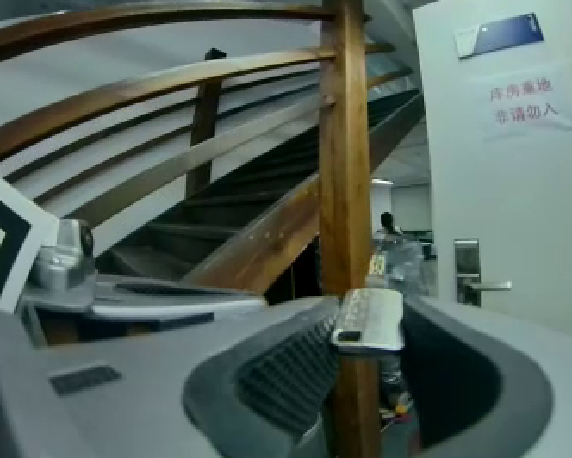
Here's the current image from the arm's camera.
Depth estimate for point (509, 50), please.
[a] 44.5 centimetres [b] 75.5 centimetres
[a]
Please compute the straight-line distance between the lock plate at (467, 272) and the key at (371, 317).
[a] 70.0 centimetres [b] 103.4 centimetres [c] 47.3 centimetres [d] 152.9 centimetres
[a]
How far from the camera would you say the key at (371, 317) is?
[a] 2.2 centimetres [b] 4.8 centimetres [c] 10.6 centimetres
[c]
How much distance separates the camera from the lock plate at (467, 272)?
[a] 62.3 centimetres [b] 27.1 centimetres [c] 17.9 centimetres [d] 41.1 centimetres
[a]
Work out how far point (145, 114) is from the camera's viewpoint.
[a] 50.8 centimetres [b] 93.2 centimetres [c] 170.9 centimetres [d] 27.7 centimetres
[c]
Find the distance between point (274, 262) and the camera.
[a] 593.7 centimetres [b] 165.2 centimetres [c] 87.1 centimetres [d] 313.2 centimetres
[c]
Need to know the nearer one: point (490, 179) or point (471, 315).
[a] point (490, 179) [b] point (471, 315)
[b]
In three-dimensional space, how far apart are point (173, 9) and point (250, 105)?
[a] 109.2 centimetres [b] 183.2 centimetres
[b]
